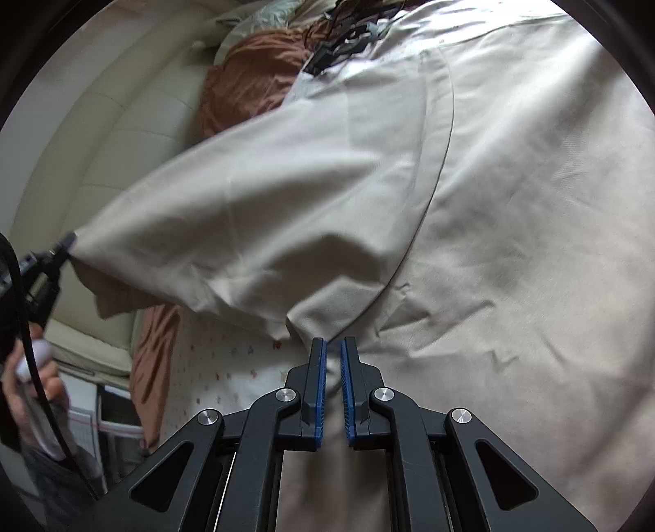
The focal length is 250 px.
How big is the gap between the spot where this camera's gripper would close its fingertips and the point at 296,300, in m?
0.034

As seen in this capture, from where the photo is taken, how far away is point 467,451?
4.9cm

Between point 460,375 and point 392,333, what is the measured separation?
0.038 meters

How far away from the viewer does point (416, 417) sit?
0.216 ft

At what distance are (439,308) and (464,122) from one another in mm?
117

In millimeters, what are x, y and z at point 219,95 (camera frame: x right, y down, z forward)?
(-286, -479, 472)

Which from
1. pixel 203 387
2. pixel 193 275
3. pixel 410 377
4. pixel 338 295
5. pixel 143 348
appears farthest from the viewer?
pixel 143 348

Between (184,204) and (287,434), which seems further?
(184,204)

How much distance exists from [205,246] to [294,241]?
0.200 ft

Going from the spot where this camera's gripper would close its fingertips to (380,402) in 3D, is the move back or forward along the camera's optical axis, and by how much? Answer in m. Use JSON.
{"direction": "back", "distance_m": 0.055}

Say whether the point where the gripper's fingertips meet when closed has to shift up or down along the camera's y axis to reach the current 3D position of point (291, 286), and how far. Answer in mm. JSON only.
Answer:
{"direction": "up", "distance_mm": 34}

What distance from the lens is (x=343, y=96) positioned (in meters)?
0.179

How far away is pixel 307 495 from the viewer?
96 millimetres

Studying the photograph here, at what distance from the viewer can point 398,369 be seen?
10.2 centimetres

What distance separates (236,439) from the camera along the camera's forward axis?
0.202 feet

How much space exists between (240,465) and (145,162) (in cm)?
87.9

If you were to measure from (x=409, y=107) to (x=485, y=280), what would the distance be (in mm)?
137

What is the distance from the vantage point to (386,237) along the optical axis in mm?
117

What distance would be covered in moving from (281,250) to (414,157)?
0.094m

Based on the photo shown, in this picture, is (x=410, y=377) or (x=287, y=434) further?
(x=410, y=377)

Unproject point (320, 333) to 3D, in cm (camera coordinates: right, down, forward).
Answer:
(-0.5, 2.6, 12.9)

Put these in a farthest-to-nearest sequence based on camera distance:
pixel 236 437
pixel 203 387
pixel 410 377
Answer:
pixel 203 387
pixel 410 377
pixel 236 437

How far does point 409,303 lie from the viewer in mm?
110

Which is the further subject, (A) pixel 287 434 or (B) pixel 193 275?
(B) pixel 193 275

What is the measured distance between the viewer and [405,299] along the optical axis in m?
0.112

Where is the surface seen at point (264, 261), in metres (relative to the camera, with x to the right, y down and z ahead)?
(-0.037, -0.011, 0.138)

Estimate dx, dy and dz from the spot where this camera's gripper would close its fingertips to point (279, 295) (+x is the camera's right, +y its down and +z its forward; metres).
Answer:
(-0.030, -0.029, 0.011)
